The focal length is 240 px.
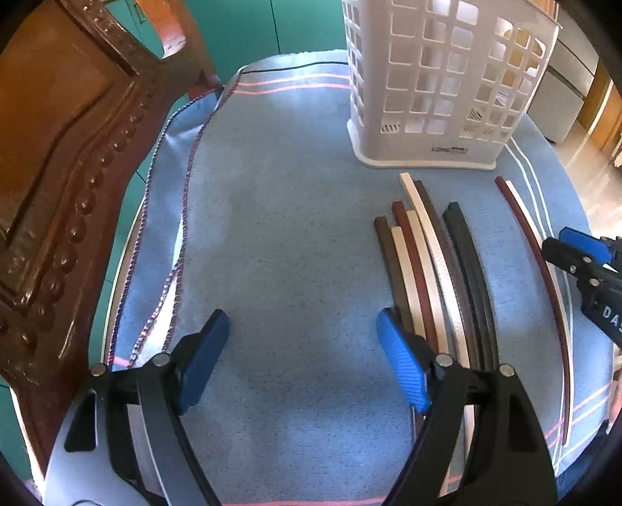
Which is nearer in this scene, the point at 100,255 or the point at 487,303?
the point at 100,255

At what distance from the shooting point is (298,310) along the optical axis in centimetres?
12.2

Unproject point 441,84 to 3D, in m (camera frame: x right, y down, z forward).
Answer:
(0.087, -0.103, 0.101)

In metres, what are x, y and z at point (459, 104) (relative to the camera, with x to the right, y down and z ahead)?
(0.108, -0.100, 0.112)

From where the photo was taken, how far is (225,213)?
0.146 metres

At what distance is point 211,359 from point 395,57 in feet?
0.583

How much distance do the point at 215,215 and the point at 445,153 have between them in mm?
180

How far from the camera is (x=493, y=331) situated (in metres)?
0.102

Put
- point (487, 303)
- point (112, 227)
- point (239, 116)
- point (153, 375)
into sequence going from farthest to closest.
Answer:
1. point (239, 116)
2. point (487, 303)
3. point (112, 227)
4. point (153, 375)

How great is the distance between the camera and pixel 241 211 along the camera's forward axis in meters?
0.148

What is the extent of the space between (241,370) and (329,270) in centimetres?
7.2

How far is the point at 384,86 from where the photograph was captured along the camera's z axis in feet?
0.362

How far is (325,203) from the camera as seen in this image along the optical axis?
0.150m

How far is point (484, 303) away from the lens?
111 mm

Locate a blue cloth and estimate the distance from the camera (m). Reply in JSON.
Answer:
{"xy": [296, 241], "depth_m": 0.140}

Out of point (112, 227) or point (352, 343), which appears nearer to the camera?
point (112, 227)

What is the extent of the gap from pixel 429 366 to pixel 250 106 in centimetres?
23.1

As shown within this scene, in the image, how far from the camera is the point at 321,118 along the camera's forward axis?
184 millimetres
